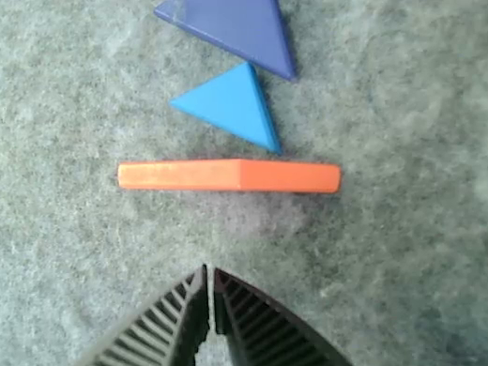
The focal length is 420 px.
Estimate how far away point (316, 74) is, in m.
0.163
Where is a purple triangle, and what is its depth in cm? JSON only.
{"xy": [233, 25], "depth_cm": 16.6}
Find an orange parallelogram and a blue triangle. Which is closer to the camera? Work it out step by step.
Orange parallelogram: at (229, 175), depth ≈ 13.7 cm
Blue triangle: at (229, 104), depth ≈ 16.6 cm
Comparison: 13.7 < 16.6
Closer: orange parallelogram
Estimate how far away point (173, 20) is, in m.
0.177
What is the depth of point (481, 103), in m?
0.143
